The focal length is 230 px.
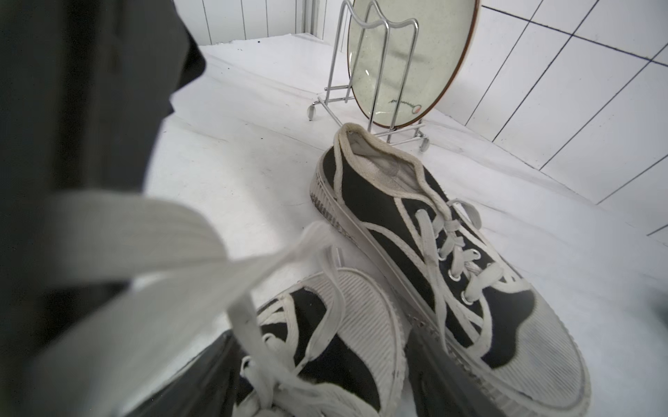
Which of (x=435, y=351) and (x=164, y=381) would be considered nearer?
(x=435, y=351)

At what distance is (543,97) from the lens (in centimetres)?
33.0

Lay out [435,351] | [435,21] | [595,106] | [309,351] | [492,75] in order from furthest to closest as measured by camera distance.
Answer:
[492,75] > [595,106] > [435,21] > [309,351] > [435,351]

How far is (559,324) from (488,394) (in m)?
0.071

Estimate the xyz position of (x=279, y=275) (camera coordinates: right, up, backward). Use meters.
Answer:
(-0.039, -0.053, -0.200)

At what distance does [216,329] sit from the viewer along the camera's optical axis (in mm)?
167

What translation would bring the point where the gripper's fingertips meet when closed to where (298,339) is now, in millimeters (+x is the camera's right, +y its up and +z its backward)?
(-16, -19, -38)

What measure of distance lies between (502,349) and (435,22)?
0.812ft

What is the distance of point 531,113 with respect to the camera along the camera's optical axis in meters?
0.347

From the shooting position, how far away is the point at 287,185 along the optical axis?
265 mm

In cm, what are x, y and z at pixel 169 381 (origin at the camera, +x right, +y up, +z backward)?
(-9.4, -9.8, -14.2)

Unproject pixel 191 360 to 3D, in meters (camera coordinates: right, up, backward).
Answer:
(-0.088, -0.094, -0.155)

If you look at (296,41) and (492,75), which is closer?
(492,75)

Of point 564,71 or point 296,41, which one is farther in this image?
point 296,41

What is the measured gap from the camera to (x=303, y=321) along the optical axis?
0.140m

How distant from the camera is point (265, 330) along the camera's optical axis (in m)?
0.130

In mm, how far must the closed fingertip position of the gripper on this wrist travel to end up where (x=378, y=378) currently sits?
58

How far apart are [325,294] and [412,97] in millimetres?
209

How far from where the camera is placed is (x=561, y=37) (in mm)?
299

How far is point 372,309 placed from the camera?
15.1 centimetres

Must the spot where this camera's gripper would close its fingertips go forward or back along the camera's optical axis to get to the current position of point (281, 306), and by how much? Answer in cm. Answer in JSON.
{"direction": "forward", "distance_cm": 4.6}

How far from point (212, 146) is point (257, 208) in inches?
4.43

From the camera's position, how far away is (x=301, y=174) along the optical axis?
0.279 metres

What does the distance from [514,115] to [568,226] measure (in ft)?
0.579

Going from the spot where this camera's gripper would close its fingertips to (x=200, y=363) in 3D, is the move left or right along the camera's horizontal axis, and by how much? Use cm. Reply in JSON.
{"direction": "left", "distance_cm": 4.0}

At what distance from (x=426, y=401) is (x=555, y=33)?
0.438m

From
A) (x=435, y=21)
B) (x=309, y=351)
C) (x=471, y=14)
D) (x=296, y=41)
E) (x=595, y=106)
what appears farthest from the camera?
(x=296, y=41)
